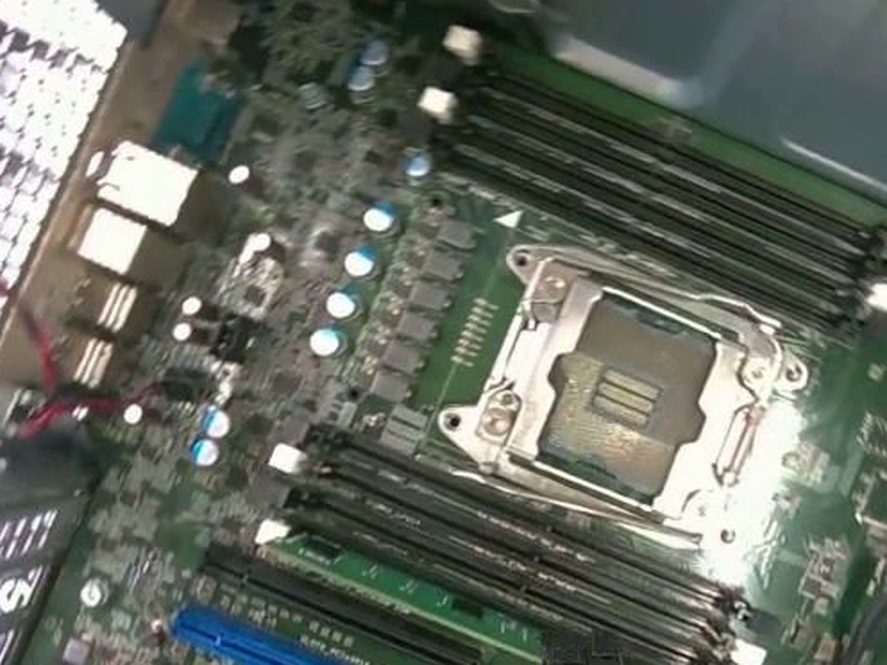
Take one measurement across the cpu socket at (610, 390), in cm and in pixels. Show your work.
Real size ≈ 8.4 cm
Edges: (499, 353), (753, 439)
Size in the image = √((753 - 499)² + (439 - 353)²) = 268 px
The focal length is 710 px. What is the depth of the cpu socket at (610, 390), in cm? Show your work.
Distance from the camera = focal length × real size / size in the image = 710 × 8.4 / 268 = 22.3 cm
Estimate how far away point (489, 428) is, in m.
0.22
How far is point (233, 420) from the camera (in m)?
0.22
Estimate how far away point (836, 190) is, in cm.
22.7
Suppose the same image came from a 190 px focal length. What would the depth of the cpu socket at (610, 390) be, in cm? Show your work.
Distance from the camera = focal length × real size / size in the image = 190 × 8.4 / 268 = 6.0 cm
